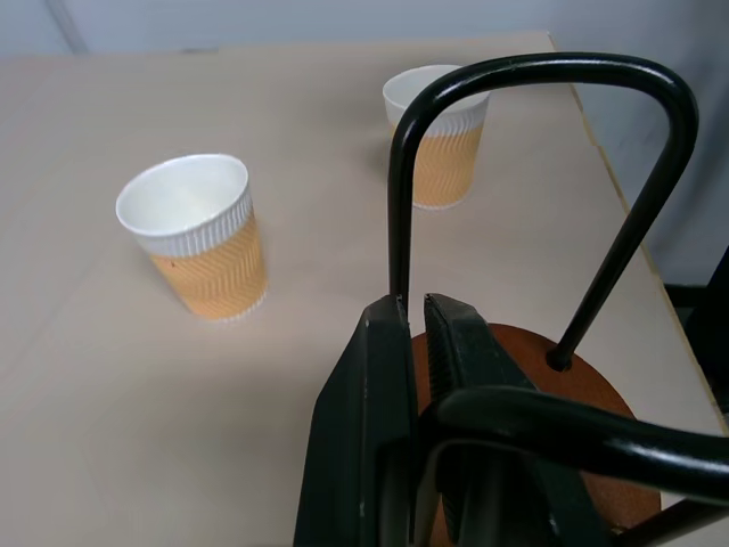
- pixel (499, 367) depth: 6.9cm
- viewer distance to pixel (407, 145): 8.4cm
- pixel (136, 393) depth (from camera): 26.3cm
- closer one (pixel (545, 182), pixel (459, 339)): pixel (459, 339)
